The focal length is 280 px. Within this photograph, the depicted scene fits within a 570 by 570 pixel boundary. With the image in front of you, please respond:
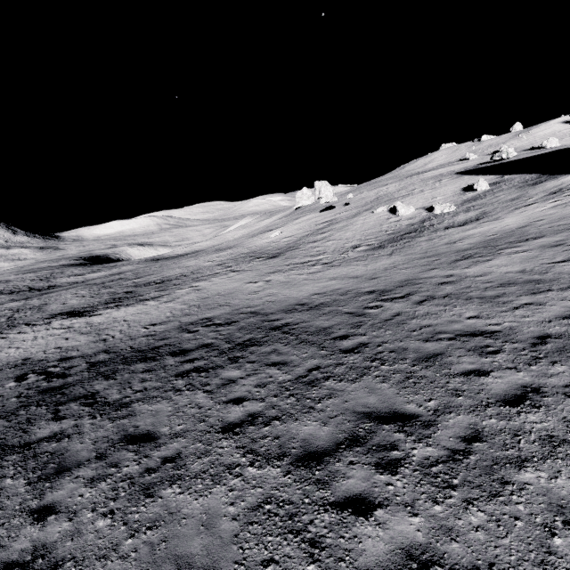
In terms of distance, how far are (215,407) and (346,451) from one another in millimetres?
3739

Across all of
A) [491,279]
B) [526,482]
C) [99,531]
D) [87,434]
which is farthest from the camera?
[491,279]

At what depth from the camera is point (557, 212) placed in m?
16.0

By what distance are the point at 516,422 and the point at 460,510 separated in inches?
81.7

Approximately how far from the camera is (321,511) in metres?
4.26

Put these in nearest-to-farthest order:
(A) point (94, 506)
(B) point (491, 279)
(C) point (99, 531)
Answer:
(C) point (99, 531), (A) point (94, 506), (B) point (491, 279)

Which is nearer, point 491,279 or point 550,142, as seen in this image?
point 491,279

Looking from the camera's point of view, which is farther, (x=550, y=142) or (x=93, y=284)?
(x=550, y=142)

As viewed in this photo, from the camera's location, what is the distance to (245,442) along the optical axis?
6.04 metres

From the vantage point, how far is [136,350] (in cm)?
1355

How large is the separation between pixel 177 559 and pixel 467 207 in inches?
1090

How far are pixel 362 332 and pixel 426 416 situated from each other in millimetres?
4288

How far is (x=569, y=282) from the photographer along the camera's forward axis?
9.23 m

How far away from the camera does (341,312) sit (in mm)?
12109

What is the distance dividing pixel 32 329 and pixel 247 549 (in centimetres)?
2753

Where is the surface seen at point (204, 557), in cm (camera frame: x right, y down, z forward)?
(-113, 382, 400)

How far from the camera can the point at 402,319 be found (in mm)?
10008

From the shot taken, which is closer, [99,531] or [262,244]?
[99,531]

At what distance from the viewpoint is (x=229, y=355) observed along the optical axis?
419 inches

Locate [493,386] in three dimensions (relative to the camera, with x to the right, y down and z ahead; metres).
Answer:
(4.31, 2.10, 5.88)

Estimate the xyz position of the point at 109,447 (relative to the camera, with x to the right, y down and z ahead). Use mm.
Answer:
(-4246, 3923, 6879)

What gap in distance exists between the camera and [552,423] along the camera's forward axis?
4.77 metres

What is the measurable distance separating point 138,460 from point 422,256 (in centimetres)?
1633
